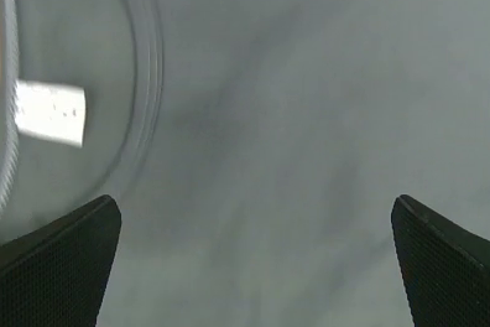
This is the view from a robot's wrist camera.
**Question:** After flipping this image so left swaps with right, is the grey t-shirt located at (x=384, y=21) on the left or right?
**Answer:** left

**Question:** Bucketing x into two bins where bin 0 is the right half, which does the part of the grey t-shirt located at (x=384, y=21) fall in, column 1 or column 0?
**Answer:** column 0

